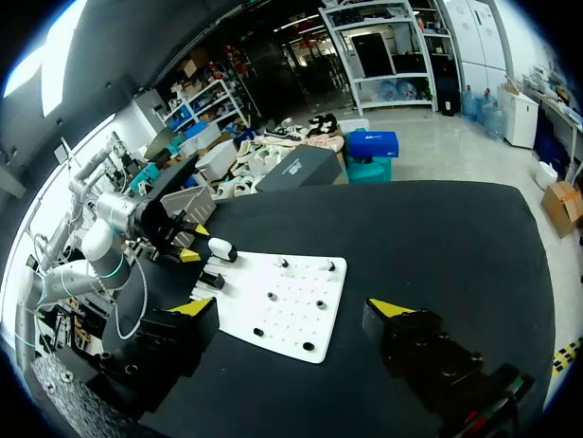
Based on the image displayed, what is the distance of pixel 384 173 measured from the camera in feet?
3.652

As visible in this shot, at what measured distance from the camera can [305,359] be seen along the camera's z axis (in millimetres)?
207

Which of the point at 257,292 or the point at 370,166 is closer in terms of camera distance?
the point at 257,292

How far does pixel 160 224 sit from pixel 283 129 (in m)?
1.117

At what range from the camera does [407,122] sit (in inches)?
79.20

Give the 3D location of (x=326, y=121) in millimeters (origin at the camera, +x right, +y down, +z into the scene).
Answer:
(235, -651, 1209)

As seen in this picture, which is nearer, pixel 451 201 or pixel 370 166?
pixel 451 201

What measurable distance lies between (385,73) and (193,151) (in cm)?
292.1

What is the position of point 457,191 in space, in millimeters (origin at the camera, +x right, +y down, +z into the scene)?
(319, -58, 283)

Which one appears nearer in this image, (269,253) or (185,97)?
(269,253)

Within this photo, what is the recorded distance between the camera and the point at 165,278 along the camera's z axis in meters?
0.457

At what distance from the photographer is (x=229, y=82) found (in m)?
2.781

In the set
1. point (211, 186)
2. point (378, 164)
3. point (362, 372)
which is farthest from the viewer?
point (211, 186)

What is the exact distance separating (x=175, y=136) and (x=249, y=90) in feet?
6.275

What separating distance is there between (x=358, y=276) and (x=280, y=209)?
0.797ft

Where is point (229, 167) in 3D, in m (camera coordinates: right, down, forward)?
(-0.594, -0.500, 1.813)

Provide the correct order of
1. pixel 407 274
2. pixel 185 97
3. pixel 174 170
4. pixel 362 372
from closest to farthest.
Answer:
pixel 362 372 < pixel 407 274 < pixel 174 170 < pixel 185 97

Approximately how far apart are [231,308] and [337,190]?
12.43 inches

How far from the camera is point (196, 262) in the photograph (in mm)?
447

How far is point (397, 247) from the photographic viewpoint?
27.3 centimetres

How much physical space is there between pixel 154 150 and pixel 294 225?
4.325 metres

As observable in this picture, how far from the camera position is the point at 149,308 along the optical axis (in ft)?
1.314

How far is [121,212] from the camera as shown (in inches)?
12.99
